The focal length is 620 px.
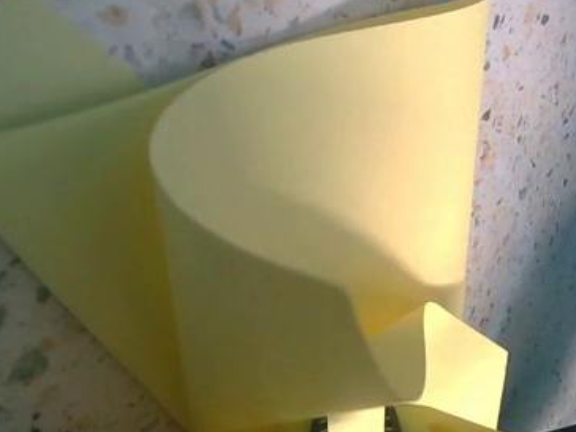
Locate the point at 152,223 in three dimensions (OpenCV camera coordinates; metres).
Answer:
(-0.014, 0.001, 0.066)

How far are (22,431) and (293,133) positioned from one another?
0.04m

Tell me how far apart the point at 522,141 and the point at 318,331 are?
0.07 m

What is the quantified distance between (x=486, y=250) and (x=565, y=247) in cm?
5.6

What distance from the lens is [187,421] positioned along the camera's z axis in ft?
0.26

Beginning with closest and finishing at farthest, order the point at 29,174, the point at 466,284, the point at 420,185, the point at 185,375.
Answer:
the point at 29,174
the point at 185,375
the point at 420,185
the point at 466,284

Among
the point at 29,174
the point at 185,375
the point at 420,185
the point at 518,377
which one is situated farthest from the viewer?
the point at 518,377

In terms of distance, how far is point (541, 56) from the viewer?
0.12 m

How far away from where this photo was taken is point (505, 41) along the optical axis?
0.11 metres

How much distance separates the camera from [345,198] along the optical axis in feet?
0.28

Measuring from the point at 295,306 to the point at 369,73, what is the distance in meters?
0.03

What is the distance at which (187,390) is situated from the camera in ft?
0.25

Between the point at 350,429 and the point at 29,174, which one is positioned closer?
the point at 29,174

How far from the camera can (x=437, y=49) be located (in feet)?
0.29

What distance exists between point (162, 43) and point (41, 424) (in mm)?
40

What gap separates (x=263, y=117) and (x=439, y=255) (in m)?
0.05

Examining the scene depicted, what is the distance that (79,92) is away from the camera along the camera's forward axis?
0.06 metres

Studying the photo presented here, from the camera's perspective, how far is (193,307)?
7.4 cm

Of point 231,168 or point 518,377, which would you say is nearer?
point 231,168

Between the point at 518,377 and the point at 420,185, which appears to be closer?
the point at 420,185

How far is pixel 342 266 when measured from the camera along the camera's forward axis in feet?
0.29

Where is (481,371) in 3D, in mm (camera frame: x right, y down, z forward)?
(41, 32, 126)

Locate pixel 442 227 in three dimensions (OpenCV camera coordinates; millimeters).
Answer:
(27, 2, 105)
